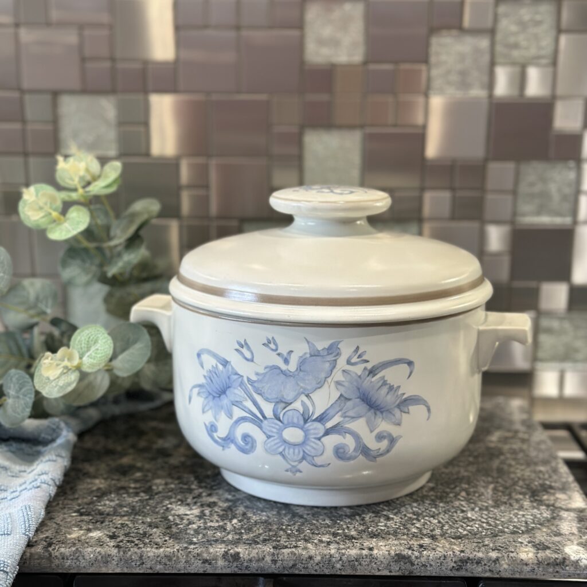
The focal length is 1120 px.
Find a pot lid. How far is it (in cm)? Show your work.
Pixel: (331, 265)
Edges: (182, 265), (481, 270)
Apparent span = sqrt((481 - 182)^2 + (270 - 265)^2) = 299 px
Physical span: about 19.1 cm
Distance from the camera = focal length * physical span / apparent span = 1120 * 19.1 / 299 = 71.5 cm
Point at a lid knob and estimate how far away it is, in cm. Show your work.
Pixel: (330, 202)
Edges: (269, 200), (391, 202)
Apparent span = sqrt((391 - 269)^2 + (202 - 200)^2) = 122 px
Physical span: about 8.1 cm
Distance from the camera = focal length * physical span / apparent span = 1120 * 8.1 / 122 = 74.4 cm
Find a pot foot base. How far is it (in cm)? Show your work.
Pixel: (322, 492)
Edges: (225, 480), (421, 486)
Apparent span = sqrt((421 - 225)^2 + (486 - 480)^2) = 196 px
Physical span: about 13.2 cm
Distance from the camera = focal length * physical span / apparent span = 1120 * 13.2 / 196 = 75.4 cm
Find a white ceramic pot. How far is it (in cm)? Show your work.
Pixel: (327, 350)
Edges: (130, 318), (527, 341)
Apparent span = sqrt((527 - 130)^2 + (341 - 318)^2) = 398 px
Physical span: about 25.5 cm
Distance from the camera = focal length * physical span / apparent span = 1120 * 25.5 / 398 = 71.8 cm
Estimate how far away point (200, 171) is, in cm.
92.7
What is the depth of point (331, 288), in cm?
69.0
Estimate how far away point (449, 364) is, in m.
0.726
